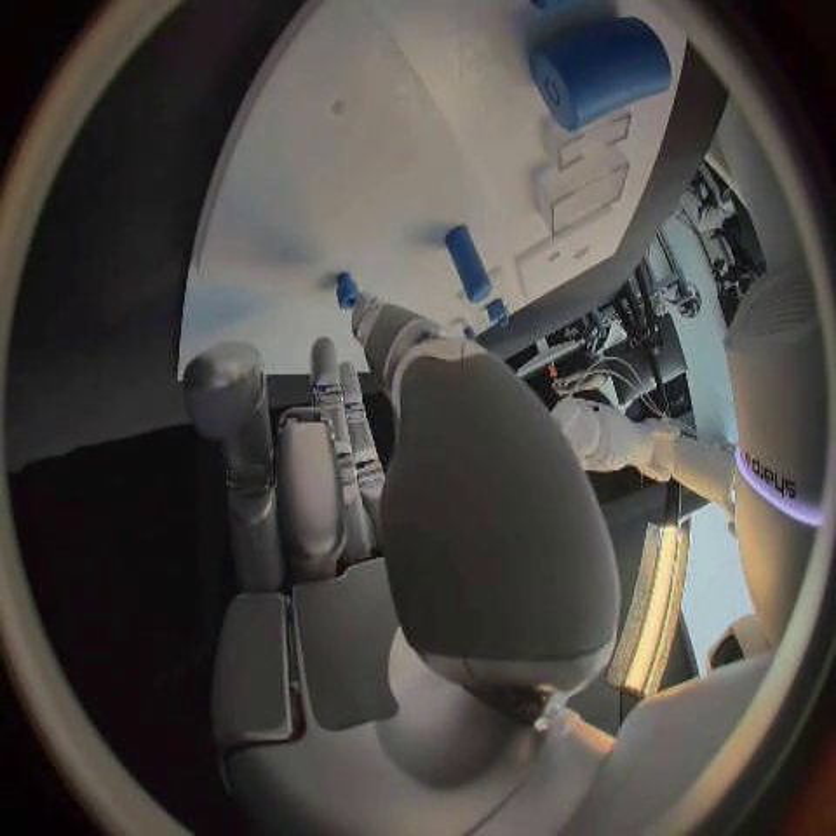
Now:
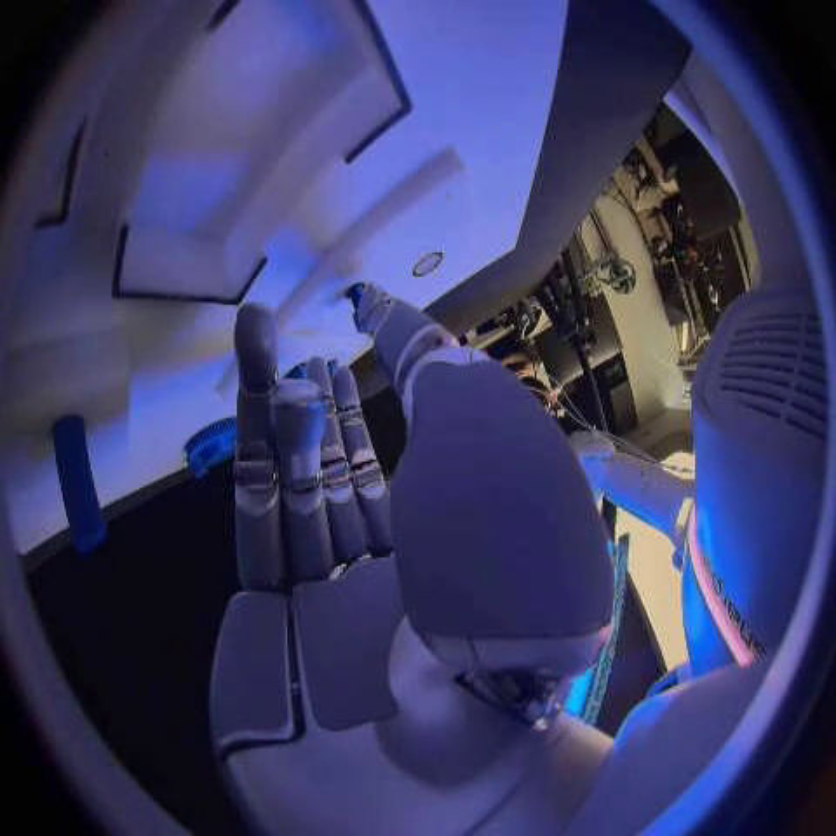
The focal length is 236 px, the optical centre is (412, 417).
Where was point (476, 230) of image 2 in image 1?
[603, 241]
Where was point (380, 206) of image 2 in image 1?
[584, 220]
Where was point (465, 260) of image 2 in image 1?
[590, 258]
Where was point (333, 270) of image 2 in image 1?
[557, 243]
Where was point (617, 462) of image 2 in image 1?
[681, 444]
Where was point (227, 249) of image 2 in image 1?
[567, 216]
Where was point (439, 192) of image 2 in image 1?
[601, 220]
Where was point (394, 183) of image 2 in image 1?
[592, 213]
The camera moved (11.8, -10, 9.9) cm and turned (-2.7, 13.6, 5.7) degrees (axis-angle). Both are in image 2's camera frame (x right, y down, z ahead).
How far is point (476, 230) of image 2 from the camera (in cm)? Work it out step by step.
In image 1: (603, 241)
Lens distortion: too large to triangulate
Depth ≈ 13.9 cm
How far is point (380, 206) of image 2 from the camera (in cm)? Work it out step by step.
In image 1: (584, 220)
Lens distortion: too large to triangulate
Depth ≈ 8.1 cm
